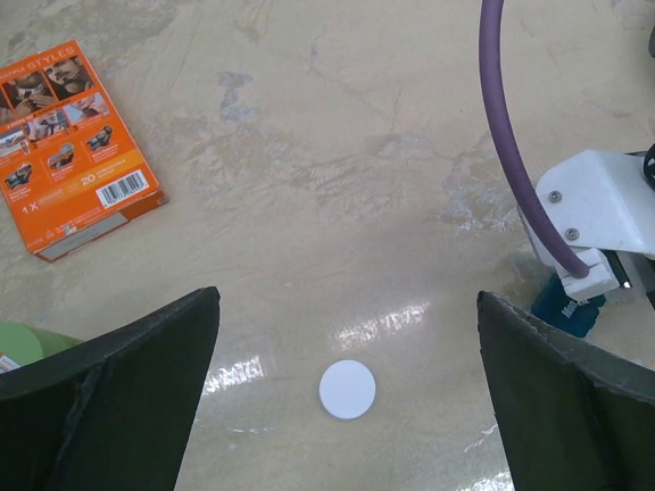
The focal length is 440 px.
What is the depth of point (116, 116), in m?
0.357
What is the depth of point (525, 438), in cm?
10.2
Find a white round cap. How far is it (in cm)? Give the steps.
Location: (347, 389)
Edge pixels: (347, 360), (347, 418)
Apparent span = 418 − 360 = 58 px
Actual span ≈ 3.8 cm
Distance from the camera = focal length × actual span ÷ apparent span = 440 × 3.8 ÷ 58 = 28.8 cm
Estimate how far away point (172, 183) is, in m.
0.364
